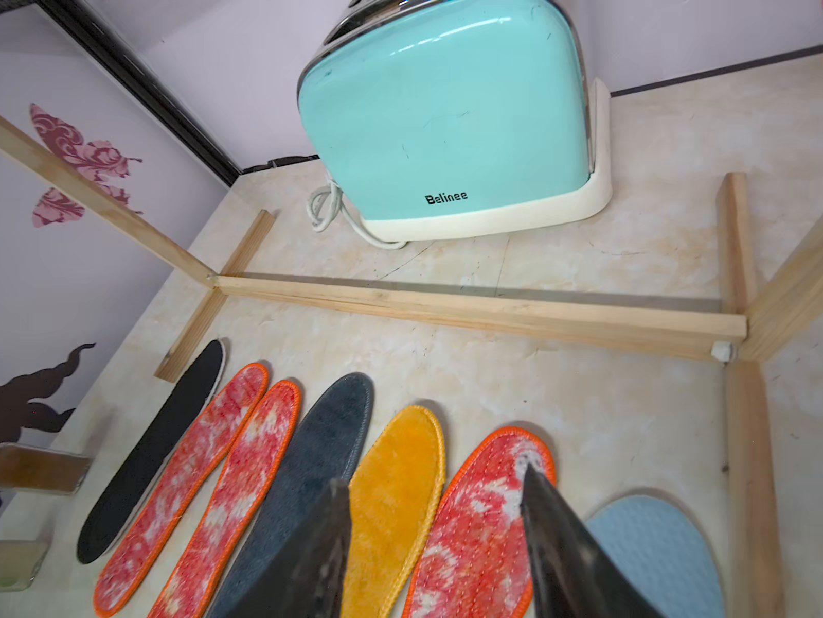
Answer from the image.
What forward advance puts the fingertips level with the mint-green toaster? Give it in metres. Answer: 0.237 m.
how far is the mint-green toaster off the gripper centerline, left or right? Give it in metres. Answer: 0.014 m right.
